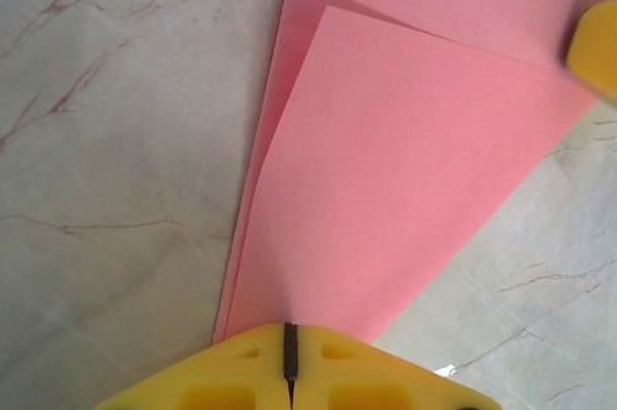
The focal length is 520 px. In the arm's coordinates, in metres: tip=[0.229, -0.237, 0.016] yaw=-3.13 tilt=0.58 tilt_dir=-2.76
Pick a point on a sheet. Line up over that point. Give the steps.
Sheet: at (400, 145)
Spot straight below the gripper: (284, 347)
Offset right in the image: about 0.024 m
Offset up in the image: about 0.036 m
Image right, in the arm's axes = (cos(yaw), sin(yaw)) = (cos(-3.13), sin(-3.13)) = (-1.000, -0.012)
Image up, in the arm's axes = (-sin(yaw), cos(yaw)) = (0.012, -1.000)
Move = offset right * image right + offset up * image up = 0.024 * (-1.000, -0.012) + 0.036 * (0.012, -1.000) = (-0.024, -0.036) m
New position = tip + move = (0.229, -0.237) + (-0.024, -0.036) = (0.205, -0.273) m
Distance to move = sqrt((-0.024)^2 + (-0.036)^2) = 0.043 m
Lined up to begin with (within 0.02 m)? 0.043 >= 0.02, so no
